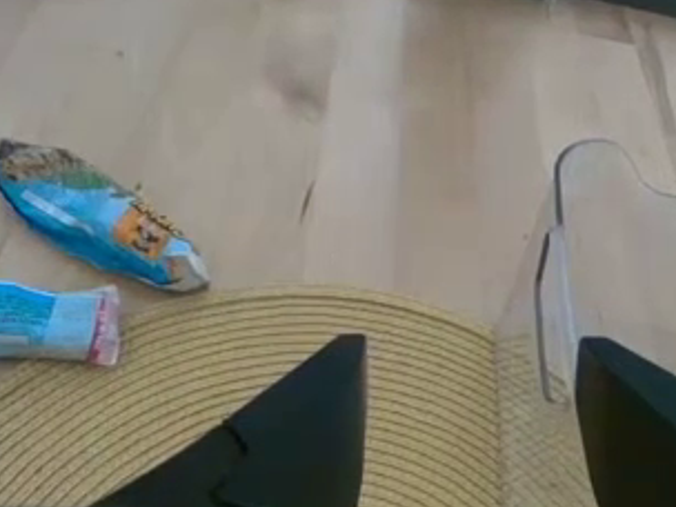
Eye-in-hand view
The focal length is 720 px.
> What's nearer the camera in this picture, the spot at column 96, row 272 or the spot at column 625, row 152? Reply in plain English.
From the camera's viewpoint, the closer of the spot at column 96, row 272 and the spot at column 625, row 152 is the spot at column 96, row 272.
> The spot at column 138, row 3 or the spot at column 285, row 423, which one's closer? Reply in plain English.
Of the spot at column 285, row 423 and the spot at column 138, row 3, nearest the camera position is the spot at column 285, row 423.
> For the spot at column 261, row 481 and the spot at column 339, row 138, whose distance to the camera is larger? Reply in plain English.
Of the pair the spot at column 261, row 481 and the spot at column 339, row 138, the one farther out is the spot at column 339, row 138.
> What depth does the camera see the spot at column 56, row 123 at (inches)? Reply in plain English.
Measured from the camera, the spot at column 56, row 123 is 16.1 in away.
